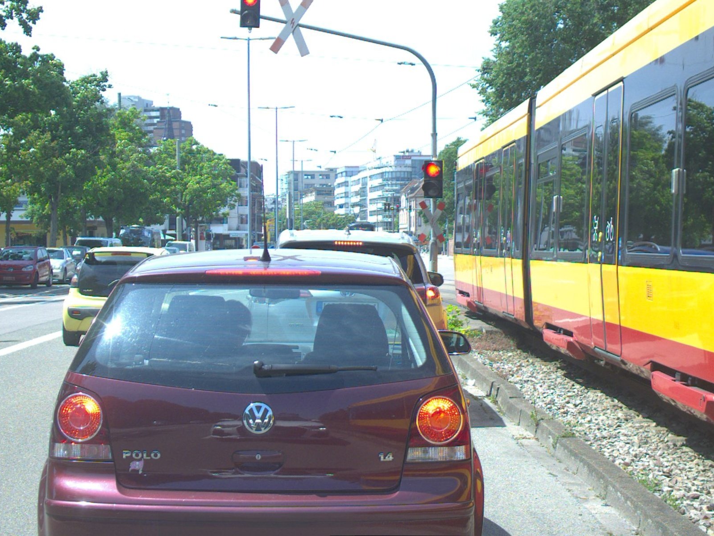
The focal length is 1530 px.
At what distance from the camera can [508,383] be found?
15.6 m

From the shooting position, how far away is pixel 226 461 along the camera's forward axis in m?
5.15

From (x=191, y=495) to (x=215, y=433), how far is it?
224 mm

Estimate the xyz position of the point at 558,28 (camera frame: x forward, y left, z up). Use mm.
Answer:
(72744, -9538, 11282)

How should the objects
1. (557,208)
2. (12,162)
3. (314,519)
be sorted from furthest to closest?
1. (12,162)
2. (557,208)
3. (314,519)

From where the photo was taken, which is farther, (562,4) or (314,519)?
(562,4)

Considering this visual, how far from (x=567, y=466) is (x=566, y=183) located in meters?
6.74

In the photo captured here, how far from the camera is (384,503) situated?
519cm

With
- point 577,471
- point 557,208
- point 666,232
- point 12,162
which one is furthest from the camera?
point 12,162

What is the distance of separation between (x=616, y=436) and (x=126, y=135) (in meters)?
64.5

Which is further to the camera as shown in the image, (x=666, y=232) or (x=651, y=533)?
(x=666, y=232)

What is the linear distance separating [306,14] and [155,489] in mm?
25206

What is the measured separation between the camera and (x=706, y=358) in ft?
34.0

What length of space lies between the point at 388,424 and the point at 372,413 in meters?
0.07

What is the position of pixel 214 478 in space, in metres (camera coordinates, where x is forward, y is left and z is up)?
(5.15, 0.48, -0.70)

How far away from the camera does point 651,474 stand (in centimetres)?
1026

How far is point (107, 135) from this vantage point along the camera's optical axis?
2859 inches

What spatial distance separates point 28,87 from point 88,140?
23.6m

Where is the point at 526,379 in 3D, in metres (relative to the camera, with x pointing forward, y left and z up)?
(16.75, -1.85, -1.21)

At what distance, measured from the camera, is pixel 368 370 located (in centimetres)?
552

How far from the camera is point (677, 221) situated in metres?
11.3

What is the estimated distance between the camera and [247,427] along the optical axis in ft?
16.8

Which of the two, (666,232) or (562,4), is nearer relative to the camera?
(666,232)
